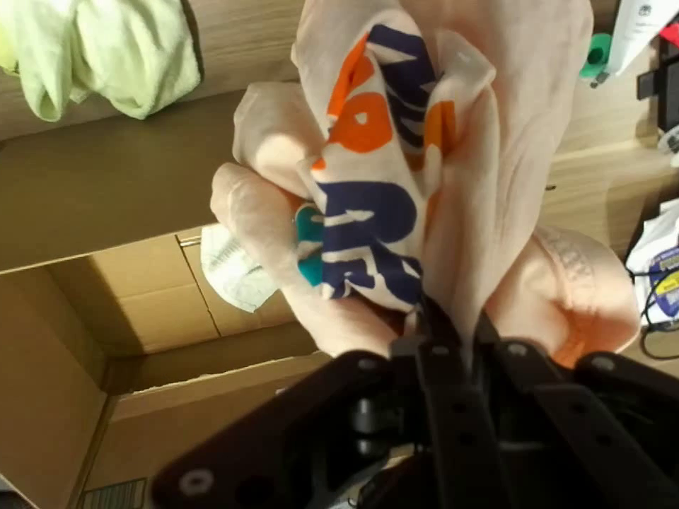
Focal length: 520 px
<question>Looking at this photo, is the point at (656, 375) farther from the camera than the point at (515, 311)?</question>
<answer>no</answer>
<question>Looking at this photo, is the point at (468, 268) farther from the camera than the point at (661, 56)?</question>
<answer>no</answer>
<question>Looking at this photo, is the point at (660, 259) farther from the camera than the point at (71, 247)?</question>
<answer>yes</answer>
